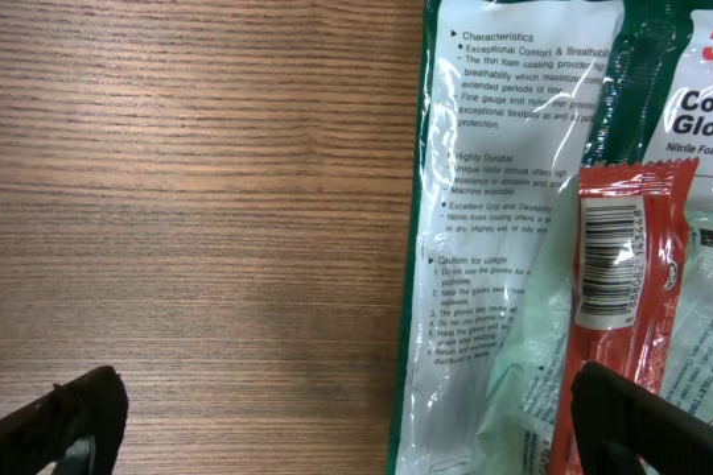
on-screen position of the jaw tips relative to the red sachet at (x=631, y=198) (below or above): below
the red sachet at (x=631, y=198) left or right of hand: right
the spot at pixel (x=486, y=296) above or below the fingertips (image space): above
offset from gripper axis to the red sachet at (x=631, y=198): 0.07 m to the right, 0.04 m up
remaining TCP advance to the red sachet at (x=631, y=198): 0.02 m
